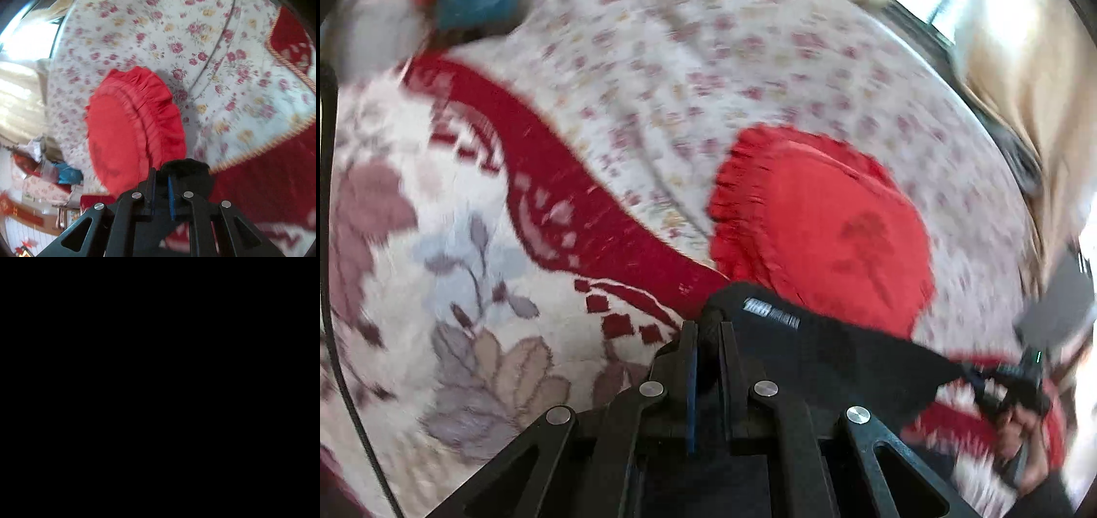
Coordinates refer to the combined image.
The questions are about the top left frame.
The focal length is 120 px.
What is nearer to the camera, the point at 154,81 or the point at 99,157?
the point at 154,81

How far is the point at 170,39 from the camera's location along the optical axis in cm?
20.2

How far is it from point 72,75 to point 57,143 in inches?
21.56

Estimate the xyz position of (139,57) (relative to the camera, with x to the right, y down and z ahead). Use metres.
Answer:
(-0.050, -0.207, 0.250)

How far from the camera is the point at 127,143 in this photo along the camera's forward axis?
0.236m

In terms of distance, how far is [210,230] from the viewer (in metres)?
0.045

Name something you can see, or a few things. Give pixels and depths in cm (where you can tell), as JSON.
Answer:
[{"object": "pants", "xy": [185, 167]}, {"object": "round red frilled cushion", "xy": [134, 126], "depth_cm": 22.4}, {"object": "floral bedsheet", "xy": [149, 39], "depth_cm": 22.1}]

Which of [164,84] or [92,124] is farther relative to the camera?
[92,124]

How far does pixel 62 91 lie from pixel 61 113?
5.00 inches

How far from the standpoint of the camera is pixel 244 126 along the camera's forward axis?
170mm

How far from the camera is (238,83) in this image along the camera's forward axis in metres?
0.204

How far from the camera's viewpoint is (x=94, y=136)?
301 mm

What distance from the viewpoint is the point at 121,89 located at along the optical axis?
22.7cm

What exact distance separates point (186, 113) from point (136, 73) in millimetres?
155

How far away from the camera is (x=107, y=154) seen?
0.276 metres

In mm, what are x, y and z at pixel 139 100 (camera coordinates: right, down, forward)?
(-36, -73, 215)

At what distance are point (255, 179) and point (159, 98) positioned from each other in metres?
0.200

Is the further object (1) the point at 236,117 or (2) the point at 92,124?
(2) the point at 92,124
